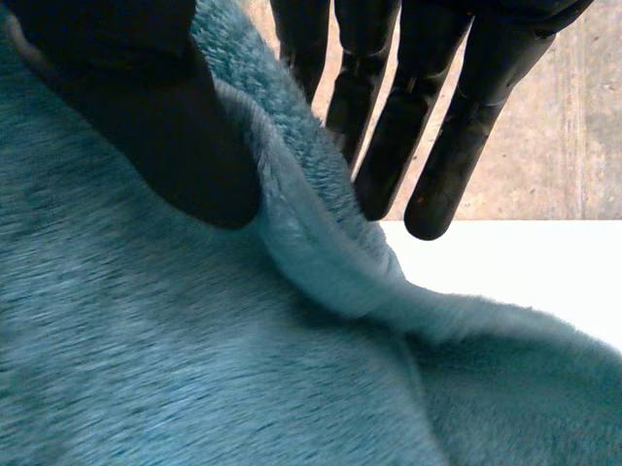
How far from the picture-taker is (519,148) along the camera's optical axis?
0.486m

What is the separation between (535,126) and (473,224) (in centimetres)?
14.1

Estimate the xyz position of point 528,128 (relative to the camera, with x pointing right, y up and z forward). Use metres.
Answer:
(0.276, 0.127, 0.475)

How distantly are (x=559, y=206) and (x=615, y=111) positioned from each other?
117mm

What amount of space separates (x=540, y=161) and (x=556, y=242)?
14.4 centimetres

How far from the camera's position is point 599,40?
1.350ft

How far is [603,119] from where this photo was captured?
16.64 inches

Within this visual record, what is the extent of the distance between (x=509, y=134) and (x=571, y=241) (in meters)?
0.180

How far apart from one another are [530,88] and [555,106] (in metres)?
0.037

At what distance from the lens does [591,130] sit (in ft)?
1.415

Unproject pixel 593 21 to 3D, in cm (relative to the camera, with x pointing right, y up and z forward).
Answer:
(31.0, 22.6, 41.1)

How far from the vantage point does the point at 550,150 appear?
0.463 metres

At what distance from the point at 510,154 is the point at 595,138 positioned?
90mm

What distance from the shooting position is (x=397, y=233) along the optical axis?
52.8 cm

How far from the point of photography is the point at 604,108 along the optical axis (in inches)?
16.53

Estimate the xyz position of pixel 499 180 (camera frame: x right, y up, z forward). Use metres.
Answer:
(0.257, 0.067, 0.512)

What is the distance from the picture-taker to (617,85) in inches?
16.08

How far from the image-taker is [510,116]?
486mm
